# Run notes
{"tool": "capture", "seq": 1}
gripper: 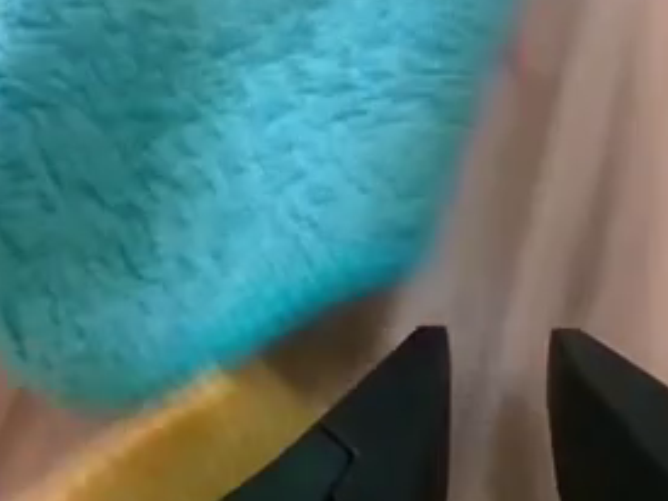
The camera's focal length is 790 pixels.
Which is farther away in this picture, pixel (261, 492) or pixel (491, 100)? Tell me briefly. Farther: pixel (491, 100)
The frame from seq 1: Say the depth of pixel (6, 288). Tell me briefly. Roughly 11.6 cm.
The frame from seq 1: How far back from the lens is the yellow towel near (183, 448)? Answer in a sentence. It's roughly 11.3 cm from the lens.
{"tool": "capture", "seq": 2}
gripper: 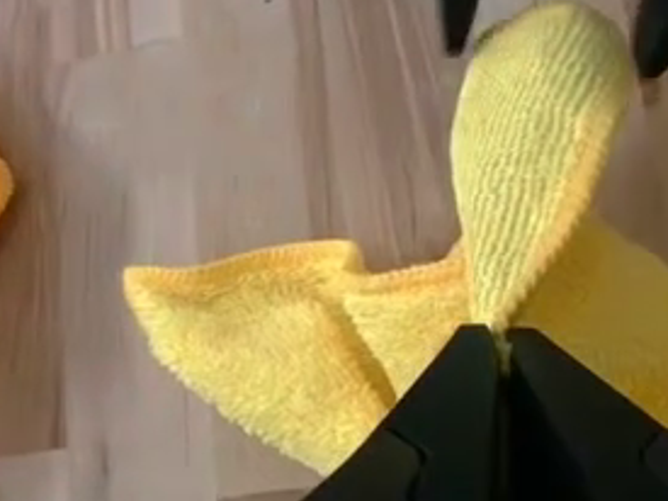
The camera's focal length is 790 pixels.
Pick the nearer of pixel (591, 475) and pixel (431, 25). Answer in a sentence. That's pixel (591, 475).
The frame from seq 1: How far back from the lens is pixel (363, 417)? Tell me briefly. Roughly 7.7 cm from the viewpoint.
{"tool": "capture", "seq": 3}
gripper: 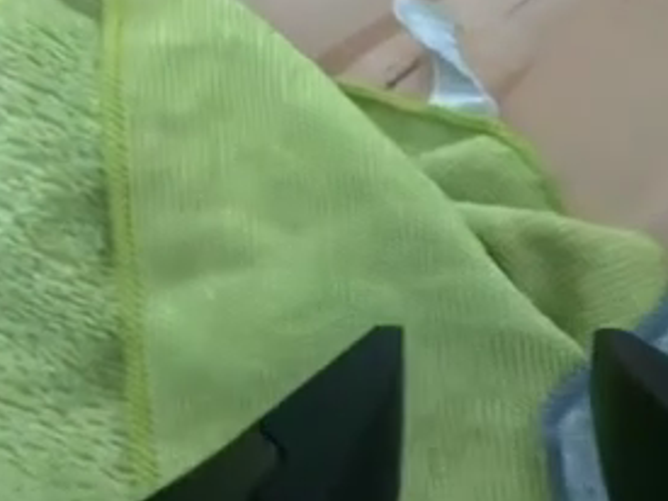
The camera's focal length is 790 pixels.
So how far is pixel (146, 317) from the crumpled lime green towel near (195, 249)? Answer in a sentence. It's about 1.9 cm.
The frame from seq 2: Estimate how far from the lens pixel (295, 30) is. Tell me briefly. 24.1 cm or so.
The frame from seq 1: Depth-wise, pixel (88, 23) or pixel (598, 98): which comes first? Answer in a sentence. Pixel (88, 23) is closer to the camera.
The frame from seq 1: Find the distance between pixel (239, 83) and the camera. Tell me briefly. Maybe 12.1 cm.
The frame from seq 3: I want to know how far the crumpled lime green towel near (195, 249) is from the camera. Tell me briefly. About 19.1 cm.
